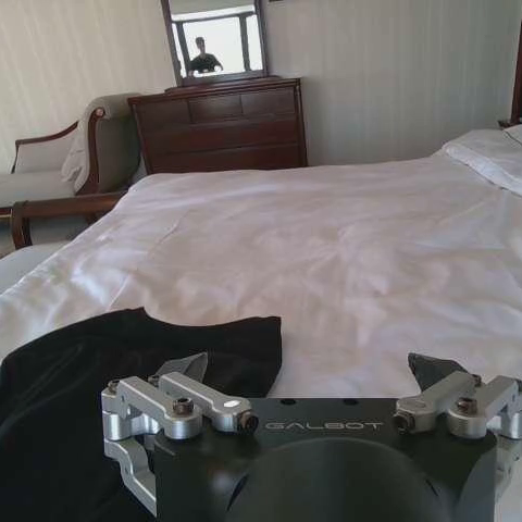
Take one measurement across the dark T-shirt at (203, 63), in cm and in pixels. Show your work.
True span ≈ 21.0 cm
Edges: (190, 65), (218, 61)
Apparent span = sqrt((218 - 190)^2 + (65 - 61)^2) = 28 px
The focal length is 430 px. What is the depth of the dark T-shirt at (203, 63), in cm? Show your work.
Distance = focal length * true span / apparent span = 430 * 21.0 / 28 = 322.5 cm
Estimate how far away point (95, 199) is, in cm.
156.7
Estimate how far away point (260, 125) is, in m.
2.861
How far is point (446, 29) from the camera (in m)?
3.009
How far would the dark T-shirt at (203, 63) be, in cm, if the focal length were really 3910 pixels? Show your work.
Distance = focal length * true span / apparent span = 3910 * 21.0 / 28 = 2932.5 cm
